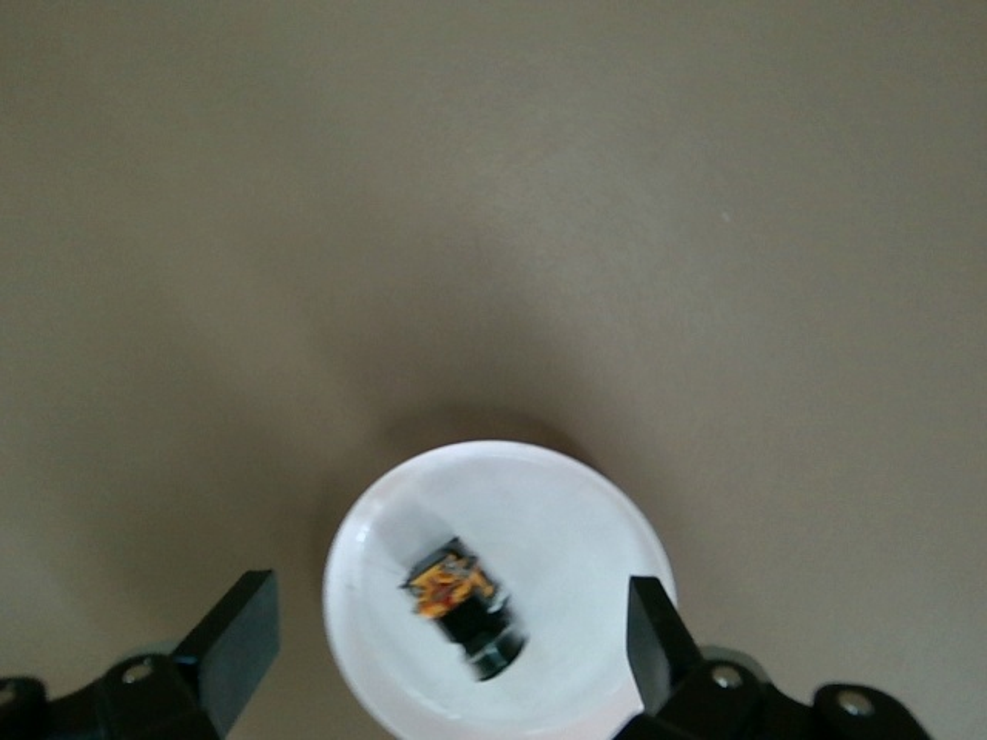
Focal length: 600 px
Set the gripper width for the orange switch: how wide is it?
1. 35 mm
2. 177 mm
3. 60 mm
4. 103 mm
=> 1
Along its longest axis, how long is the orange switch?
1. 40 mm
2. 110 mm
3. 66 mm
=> 3
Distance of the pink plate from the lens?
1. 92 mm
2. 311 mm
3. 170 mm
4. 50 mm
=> 2
